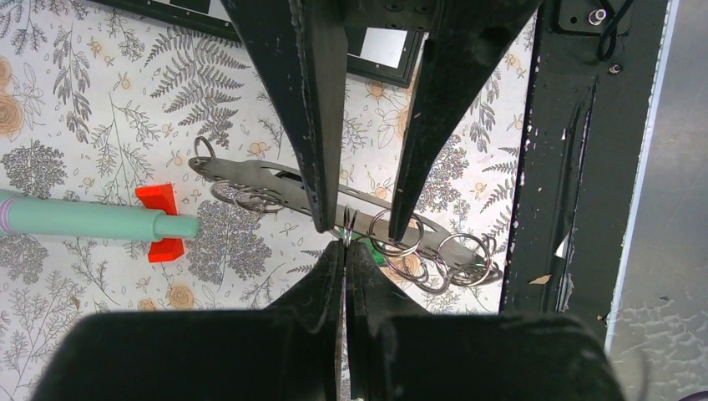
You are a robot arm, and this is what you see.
Suppose the camera faces due south. Is the black base rail at <568, 167> on the west or east side of the teal cone-shaped stick at <83, 219>?
A: west B: east

A

Sweeping across the image from its left edge, which of the teal cone-shaped stick at <83, 219> or the black base rail at <568, 167> would the gripper draw level with first?
A: the black base rail B: the teal cone-shaped stick

B

